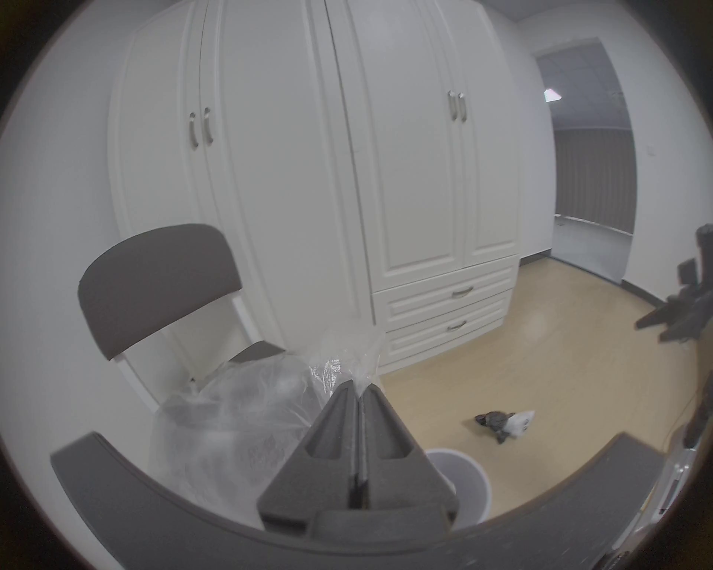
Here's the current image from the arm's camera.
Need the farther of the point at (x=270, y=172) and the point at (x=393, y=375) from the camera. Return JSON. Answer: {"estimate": "point at (x=393, y=375)"}
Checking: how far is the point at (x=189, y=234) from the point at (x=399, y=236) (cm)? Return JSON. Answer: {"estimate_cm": 58.3}
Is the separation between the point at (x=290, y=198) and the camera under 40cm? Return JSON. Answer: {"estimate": false}
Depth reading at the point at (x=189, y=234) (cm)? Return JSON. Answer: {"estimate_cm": 35.1}
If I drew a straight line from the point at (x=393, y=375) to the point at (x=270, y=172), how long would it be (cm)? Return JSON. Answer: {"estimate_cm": 91.6}
